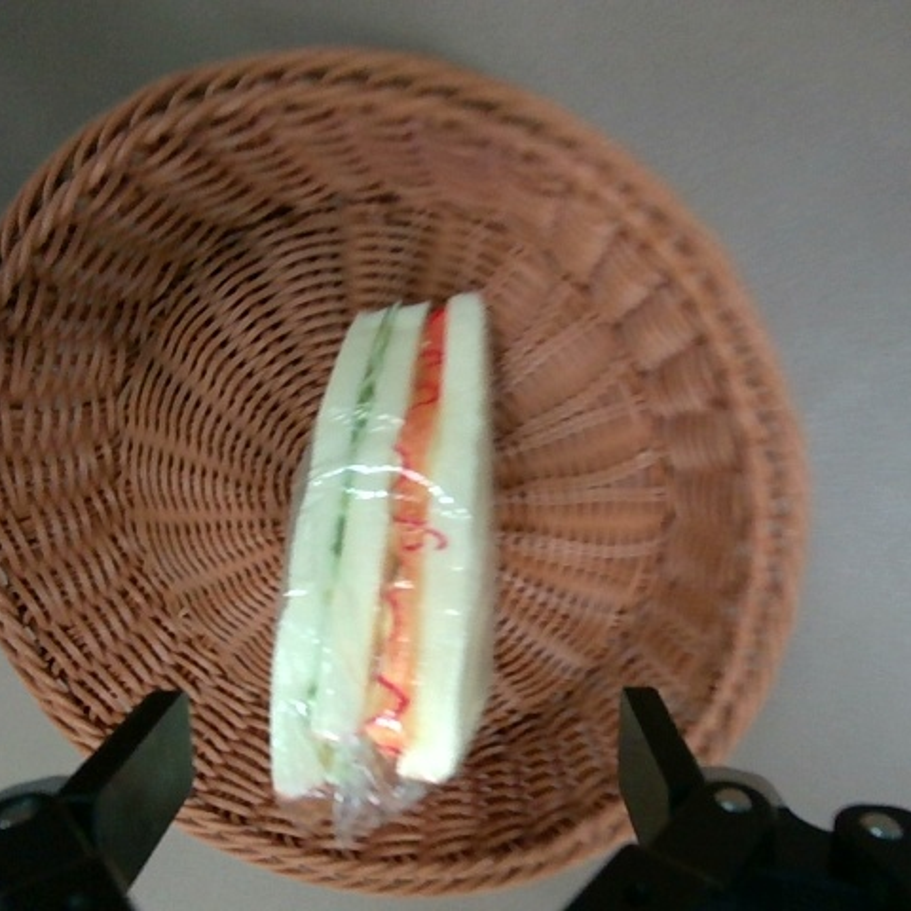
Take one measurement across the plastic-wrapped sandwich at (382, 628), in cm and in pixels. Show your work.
True size ≈ 15.1 cm
Edge pixels: (373, 826), (399, 306)
Size in pixels = √((399 - 373)² + (826 - 306)²) = 521 px
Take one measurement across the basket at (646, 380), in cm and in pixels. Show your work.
True size ≈ 28.4 cm
Edge pixels: (18, 197), (733, 742)
Size in pixels = √((733 - 18)² + (742 - 197)²) = 899 px
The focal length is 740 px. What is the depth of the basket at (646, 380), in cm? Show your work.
Distance from the camera = focal length · true size / size in pixels = 740 · 28.4 / 899 = 23.4 cm
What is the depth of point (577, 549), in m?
0.27
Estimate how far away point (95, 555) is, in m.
0.30
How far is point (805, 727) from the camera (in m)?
0.30
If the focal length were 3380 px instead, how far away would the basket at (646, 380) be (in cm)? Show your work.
Distance from the camera = focal length · true size / size in pixels = 3380 · 28.4 / 899 = 106.8 cm
